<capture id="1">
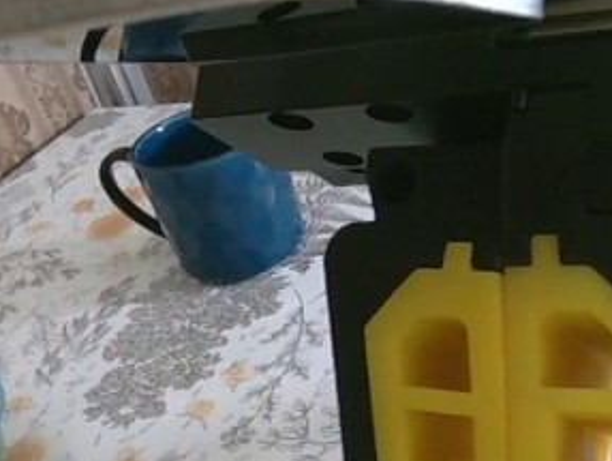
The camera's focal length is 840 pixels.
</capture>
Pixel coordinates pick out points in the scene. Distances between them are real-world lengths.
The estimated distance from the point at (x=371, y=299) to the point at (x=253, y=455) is 30 centimetres.
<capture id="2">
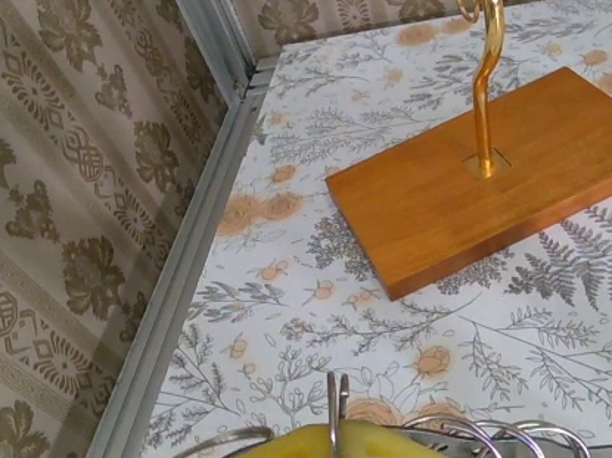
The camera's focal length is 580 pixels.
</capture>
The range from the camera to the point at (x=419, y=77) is 53 centimetres.
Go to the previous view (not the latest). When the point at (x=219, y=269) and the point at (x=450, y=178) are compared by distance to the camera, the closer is the point at (x=450, y=178).
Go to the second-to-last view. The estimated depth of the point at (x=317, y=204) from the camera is 59 centimetres.
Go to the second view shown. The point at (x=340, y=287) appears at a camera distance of 39 centimetres.
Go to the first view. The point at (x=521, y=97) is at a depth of 10 centimetres.
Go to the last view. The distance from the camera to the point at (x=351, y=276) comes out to 40 centimetres.
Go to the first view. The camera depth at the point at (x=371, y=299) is 12 centimetres.
